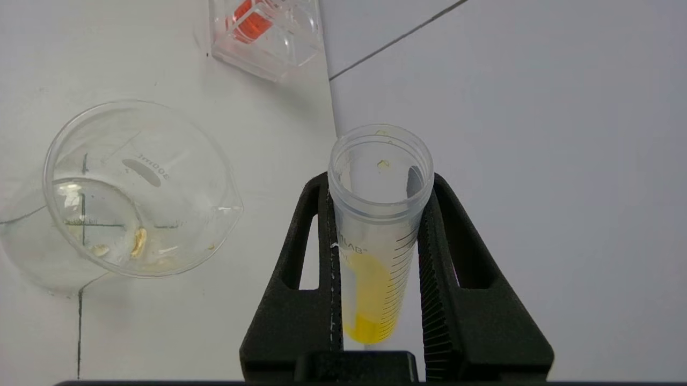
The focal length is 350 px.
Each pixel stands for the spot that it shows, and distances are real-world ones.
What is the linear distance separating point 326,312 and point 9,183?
0.217m

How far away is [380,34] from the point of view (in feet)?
1.413

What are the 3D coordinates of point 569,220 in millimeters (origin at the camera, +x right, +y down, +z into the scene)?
(187, 19, 290)

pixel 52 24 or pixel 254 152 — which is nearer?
pixel 52 24

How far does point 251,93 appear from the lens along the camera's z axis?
35.7cm

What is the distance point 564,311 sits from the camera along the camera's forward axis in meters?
0.287

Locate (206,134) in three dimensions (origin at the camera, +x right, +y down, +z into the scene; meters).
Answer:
(-0.120, -0.054, 0.298)

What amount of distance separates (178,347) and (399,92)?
1.090 feet

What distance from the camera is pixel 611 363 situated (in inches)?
10.46

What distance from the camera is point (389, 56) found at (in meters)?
0.418

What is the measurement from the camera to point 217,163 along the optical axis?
11.78 inches

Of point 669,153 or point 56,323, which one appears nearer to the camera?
point 56,323

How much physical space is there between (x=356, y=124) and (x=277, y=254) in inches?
7.95

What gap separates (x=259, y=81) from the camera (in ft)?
1.212

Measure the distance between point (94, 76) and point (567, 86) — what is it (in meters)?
0.370

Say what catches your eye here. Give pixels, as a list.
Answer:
- beaker (134, 188)

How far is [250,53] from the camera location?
335mm

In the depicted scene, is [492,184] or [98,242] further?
[492,184]
